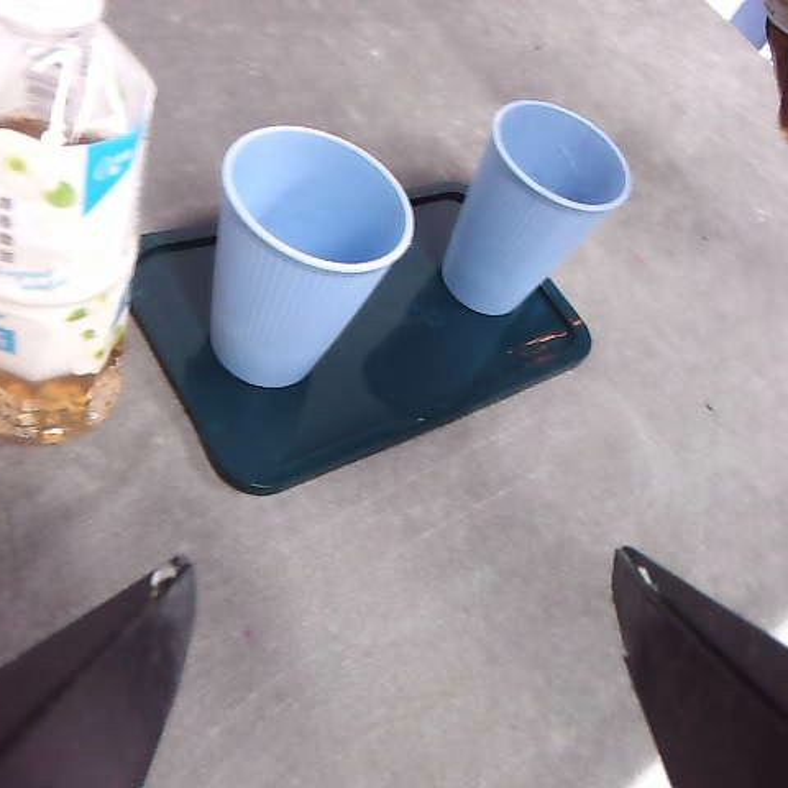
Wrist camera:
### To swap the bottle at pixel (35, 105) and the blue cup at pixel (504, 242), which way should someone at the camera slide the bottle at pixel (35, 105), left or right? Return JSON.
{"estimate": "right"}

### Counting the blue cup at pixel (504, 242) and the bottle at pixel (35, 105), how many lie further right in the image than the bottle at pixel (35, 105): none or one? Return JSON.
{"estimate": "one"}

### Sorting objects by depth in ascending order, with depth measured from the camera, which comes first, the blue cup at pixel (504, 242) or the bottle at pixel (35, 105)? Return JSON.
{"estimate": "the bottle"}

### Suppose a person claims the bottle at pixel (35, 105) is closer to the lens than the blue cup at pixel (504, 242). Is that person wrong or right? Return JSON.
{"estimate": "right"}

